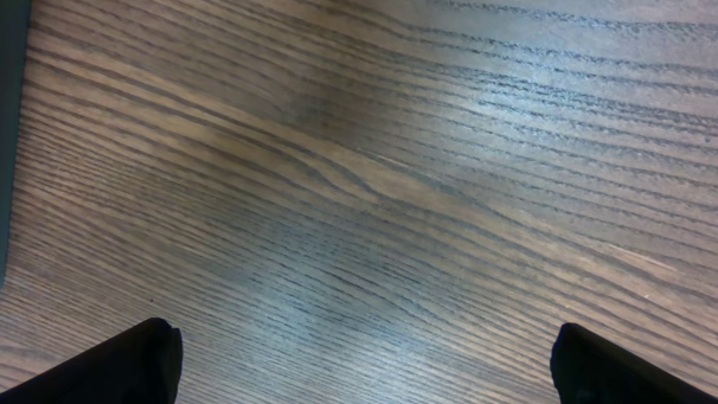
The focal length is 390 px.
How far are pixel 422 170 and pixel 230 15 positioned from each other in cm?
9.7

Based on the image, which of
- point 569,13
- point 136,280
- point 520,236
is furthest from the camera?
point 136,280

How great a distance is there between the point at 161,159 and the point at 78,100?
1.70 inches

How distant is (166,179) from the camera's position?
0.17m

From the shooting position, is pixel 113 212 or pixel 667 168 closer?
pixel 667 168

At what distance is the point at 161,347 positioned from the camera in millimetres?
90

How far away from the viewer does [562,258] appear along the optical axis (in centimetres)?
16.2

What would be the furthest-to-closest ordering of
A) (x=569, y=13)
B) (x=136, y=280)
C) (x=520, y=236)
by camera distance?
(x=136, y=280) > (x=520, y=236) > (x=569, y=13)

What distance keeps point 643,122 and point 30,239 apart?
279 millimetres

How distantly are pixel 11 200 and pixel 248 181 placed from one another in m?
0.12

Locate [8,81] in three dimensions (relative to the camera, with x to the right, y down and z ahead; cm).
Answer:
(-14.5, -5.0, 15.8)

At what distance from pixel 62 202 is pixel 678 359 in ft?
0.96

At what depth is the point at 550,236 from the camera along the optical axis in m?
0.16

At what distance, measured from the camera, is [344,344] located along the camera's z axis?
0.607 ft

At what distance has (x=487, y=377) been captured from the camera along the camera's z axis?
182 millimetres

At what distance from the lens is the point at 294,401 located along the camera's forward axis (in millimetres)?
198

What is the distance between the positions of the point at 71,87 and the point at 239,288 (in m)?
0.12

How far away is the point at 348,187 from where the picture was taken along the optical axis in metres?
0.16

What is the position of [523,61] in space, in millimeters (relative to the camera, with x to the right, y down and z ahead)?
(61, -53, 143)

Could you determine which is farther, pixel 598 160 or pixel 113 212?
pixel 113 212

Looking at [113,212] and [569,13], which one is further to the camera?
[113,212]

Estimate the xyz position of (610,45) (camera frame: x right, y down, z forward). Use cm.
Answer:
(9.1, -5.7, 13.9)

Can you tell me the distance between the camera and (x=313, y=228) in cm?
17.1
